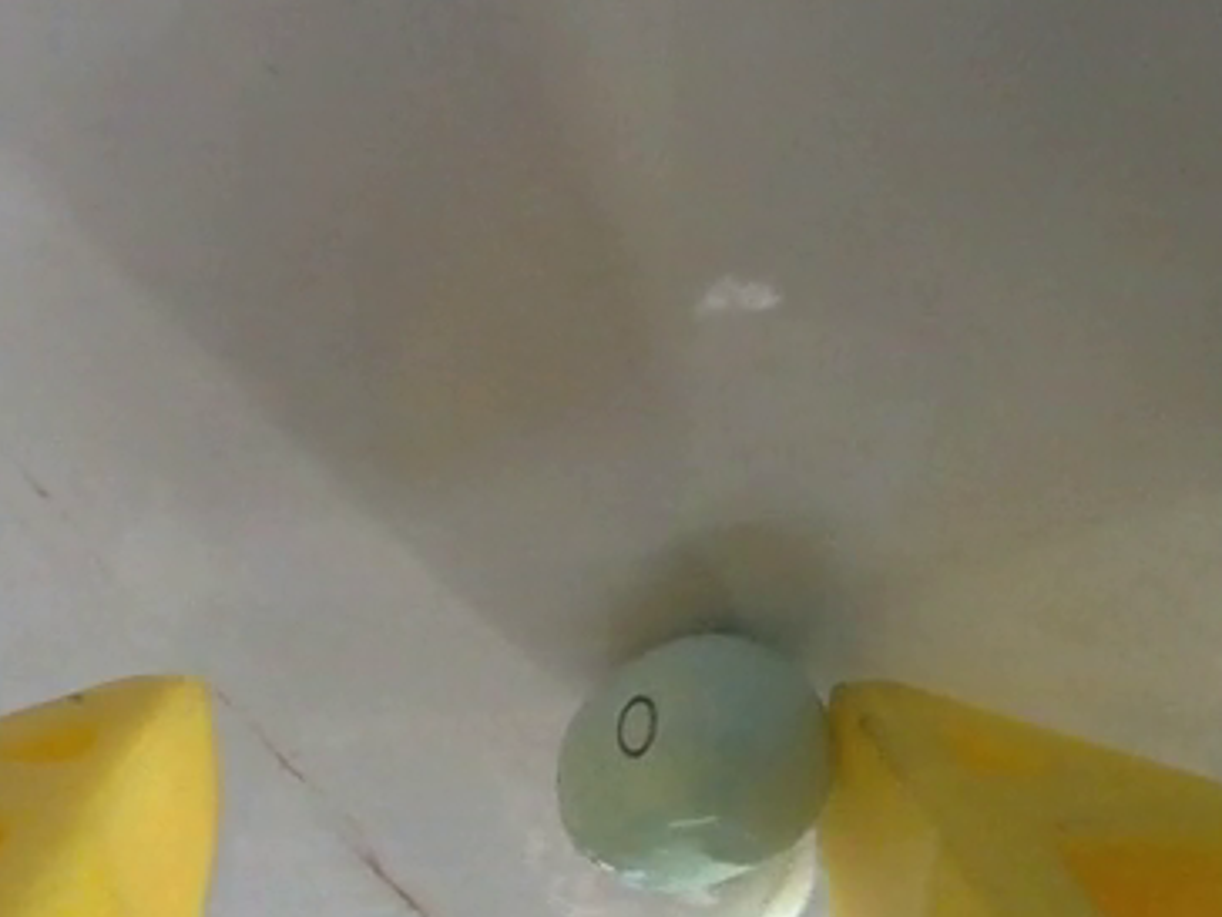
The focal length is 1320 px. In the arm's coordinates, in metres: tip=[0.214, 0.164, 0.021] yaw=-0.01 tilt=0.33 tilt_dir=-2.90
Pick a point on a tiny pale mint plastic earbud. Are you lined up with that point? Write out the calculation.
Tiny pale mint plastic earbud: at (696, 774)
Going straight down, the gripper lands at: (552, 661)
Gap right in the image ≈ 0.013 m
Gap up in the image ≈ 0.000 m
Image right, in the arm's axes = (cos(yaw), sin(yaw)) = (cos(-0.01), sin(-0.01)) = (1.000, -0.010)
Image up, in the arm's axes = (-sin(yaw), cos(yaw)) = (0.010, 1.000)
Move = gap right · image right + gap up · image up = 0.013 · (1.000, -0.010) + 0.000 · (0.010, 1.000) = (0.013, 0.000) m
Goal = tip + move = (0.214, 0.164) + (0.013, 0.000) = (0.227, 0.164) m
Length of the move = √(0.013² + 0.000²) = 0.013 m
Lined up (within 0.02 m)? 0.013 < 0.02, so yes
